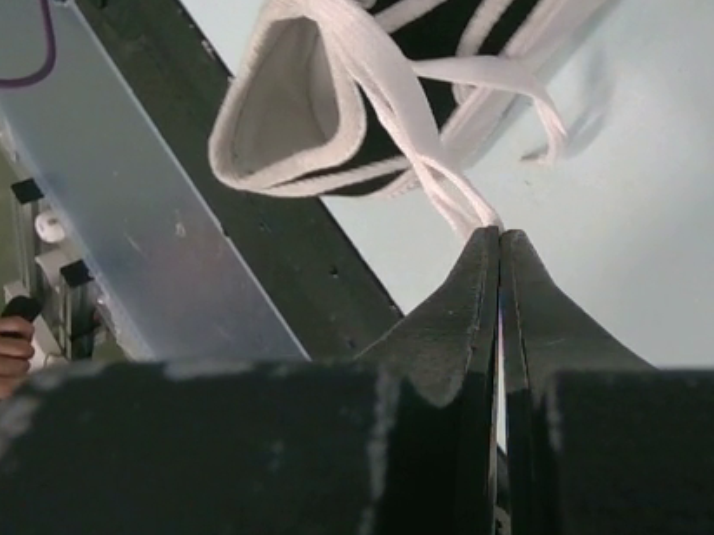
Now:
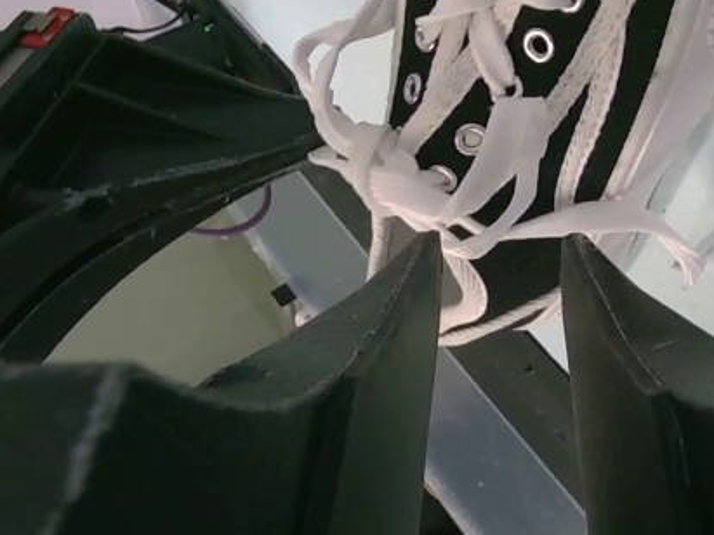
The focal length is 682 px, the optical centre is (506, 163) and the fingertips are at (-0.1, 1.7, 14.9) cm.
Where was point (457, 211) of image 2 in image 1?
[371, 28]
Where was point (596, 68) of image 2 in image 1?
out of view
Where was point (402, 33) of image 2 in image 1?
out of view
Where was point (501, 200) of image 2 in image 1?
[412, 30]
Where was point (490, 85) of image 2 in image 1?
out of view
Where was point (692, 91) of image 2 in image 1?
out of view
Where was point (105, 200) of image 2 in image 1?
out of view
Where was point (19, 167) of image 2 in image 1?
out of view
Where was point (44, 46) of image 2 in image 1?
out of view
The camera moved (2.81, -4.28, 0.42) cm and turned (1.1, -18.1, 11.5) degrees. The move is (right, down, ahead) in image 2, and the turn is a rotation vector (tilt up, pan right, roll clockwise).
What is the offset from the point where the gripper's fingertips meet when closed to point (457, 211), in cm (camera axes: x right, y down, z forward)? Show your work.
In image 1: (371, 28)
Lens distortion: small
Without the rotation = (371, 28) rotated by (-1.1, 18.1, -11.5) degrees = (565, 51)
Parallax in y = 51 - 211 = -160 px
Pixels from centre = 51 - 163 = -112 px
Depth = (focal length * move down - pixels from centre * move ahead) / parallax = (682 * (-4.28) - (-112) * 0.42) / (-160) = (-2918.96 - (-47.04)) / (-160) = -2871.92 / (-160) = 17.9 cm
Right of the camera = (x - centre x) * depth / focal length = (457 - 506) * 17.9 / 682 = -1.3 cm
Down from the camera = (y - centre y) * depth / focal length = (211 - 163) * 17.9 / 682 = 1.3 cm
Offset = (right, down, depth) - fingertips = (-1.3, 1.3, 17.9) - (-0.1, 1.7, 14.9) = (-1.2, -0.4, 3.0) cm
Between the fingers? no
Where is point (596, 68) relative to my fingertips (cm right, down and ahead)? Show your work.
In image 1: out of view, so can't triangulate
Depth ~ 15.7 cm
Right of the camera = (x - centre x) * depth / focal length = (596 - 506) * 15.7 / 682 = 2.1 cm
Down from the camera = (y - centre y) * depth / focal length = (68 - 163) * 15.7 / 682 = -2.2 cm
Offset = (right, down, depth) - fingertips = (2.1, -2.2, 15.7) - (-0.1, 1.7, 14.9) = (2.2, -3.9, 0.8) cm
Between the fingers? no
